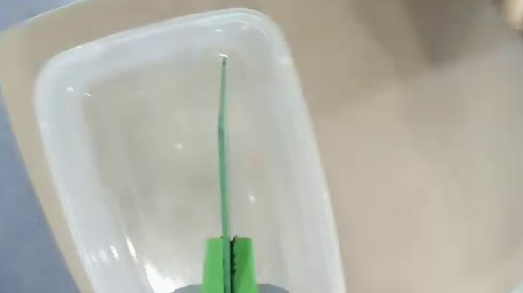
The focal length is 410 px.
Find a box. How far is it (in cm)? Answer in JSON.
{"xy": [109, 167], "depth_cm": 40.7}
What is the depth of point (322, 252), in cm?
36.1
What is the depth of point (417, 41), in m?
0.462
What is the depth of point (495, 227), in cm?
52.2
